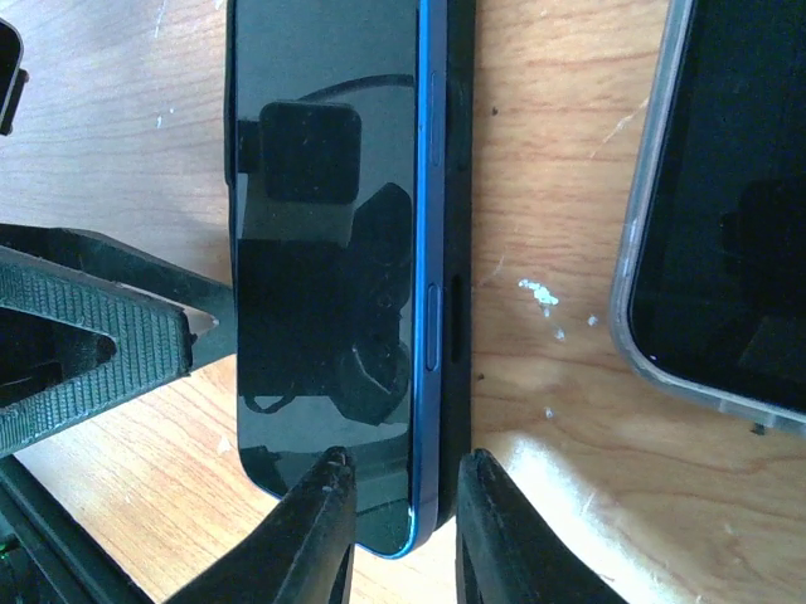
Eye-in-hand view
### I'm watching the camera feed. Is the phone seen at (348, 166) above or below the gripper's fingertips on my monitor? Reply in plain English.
In the photo, the phone seen at (348, 166) is above the gripper's fingertips.

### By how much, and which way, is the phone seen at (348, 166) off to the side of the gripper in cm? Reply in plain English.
1.4 cm left.

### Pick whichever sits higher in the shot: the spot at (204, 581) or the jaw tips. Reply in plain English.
In the shot, the jaw tips appear higher than the spot at (204, 581).

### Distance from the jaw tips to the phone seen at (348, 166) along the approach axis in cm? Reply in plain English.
Roughly 3.9 cm ahead of the tips.

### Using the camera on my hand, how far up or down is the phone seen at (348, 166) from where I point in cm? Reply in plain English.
Just 4.9 cm up.

